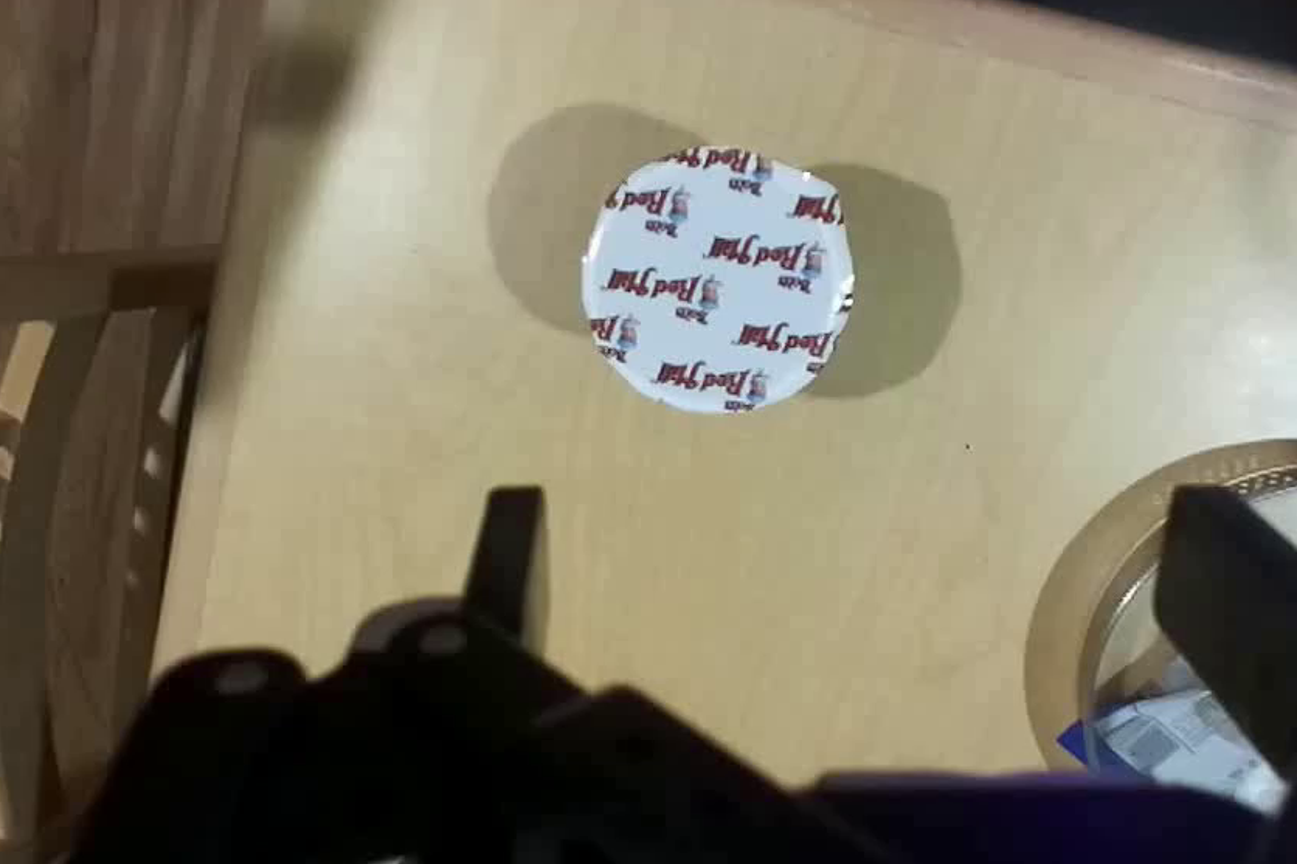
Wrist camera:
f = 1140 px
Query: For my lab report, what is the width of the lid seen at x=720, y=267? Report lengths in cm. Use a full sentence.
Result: The span of the lid seen at x=720, y=267 from edge to edge is 9.6 centimetres.
